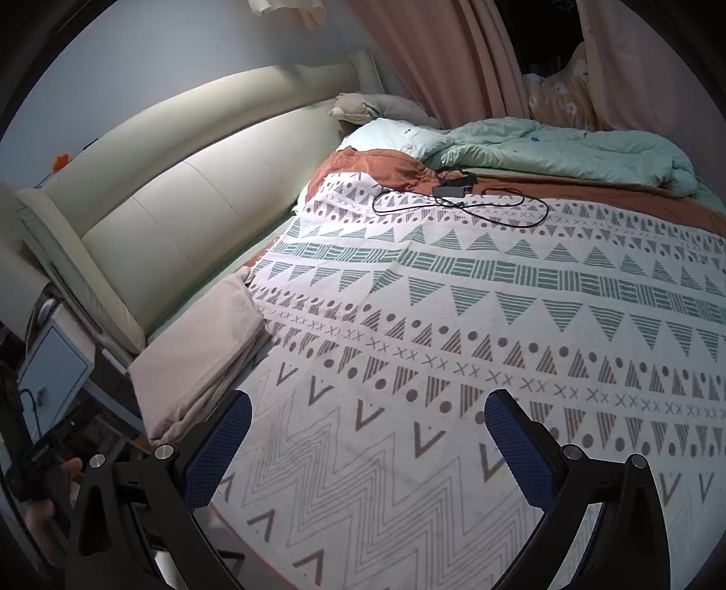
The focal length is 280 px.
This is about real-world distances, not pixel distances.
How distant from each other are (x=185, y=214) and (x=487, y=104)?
4.735ft

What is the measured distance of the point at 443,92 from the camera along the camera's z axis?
3.642ft

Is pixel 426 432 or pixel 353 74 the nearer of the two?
pixel 426 432

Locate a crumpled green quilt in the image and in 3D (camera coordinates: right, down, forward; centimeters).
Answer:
(567,150), at (74.6, -60.4, 70.9)

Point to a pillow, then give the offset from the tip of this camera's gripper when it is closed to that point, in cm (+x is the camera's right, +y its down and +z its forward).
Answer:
[390, 136], offset (8.7, -69.0, 76.4)

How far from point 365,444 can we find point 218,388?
0.877 feet

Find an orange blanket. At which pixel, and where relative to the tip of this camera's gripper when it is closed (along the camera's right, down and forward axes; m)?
(377, 166), offset (0.032, -0.511, 0.693)

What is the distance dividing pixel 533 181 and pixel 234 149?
37.90 inches

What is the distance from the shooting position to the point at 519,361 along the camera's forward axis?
0.961 ft

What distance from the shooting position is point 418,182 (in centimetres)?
80.2

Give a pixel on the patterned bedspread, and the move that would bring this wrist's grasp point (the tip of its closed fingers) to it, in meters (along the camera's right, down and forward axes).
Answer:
(454, 318), offset (0.120, -0.029, 0.247)

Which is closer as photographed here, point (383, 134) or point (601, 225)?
point (601, 225)

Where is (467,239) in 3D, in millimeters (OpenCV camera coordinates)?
(197, -145, 515)

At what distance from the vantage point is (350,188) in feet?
2.583

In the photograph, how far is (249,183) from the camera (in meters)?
0.823

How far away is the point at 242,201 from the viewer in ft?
2.678

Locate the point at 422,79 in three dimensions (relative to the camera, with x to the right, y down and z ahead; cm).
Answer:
(29.8, -126.1, 110.6)

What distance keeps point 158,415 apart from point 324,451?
0.314 m

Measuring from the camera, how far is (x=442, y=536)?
17.8 centimetres

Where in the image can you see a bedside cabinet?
[50, 363]

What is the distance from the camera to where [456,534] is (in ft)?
0.578

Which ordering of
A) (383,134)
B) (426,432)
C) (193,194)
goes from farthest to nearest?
(383,134) > (193,194) > (426,432)
